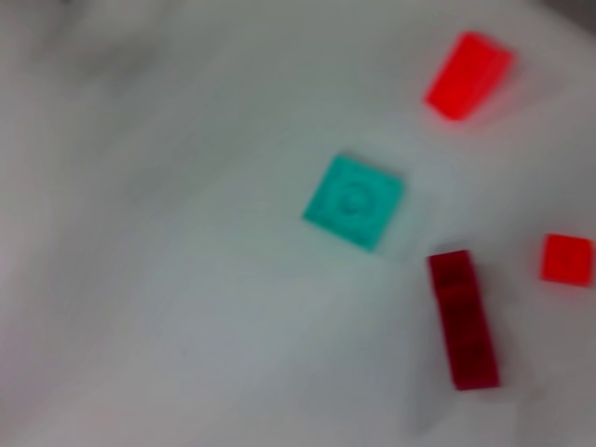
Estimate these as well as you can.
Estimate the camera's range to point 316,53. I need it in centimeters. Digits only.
26.9
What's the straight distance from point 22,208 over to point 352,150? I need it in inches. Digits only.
6.9
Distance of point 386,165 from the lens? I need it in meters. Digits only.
0.244
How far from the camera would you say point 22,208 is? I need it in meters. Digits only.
0.297
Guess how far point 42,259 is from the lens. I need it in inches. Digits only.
11.2
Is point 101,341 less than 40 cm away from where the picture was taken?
Yes.
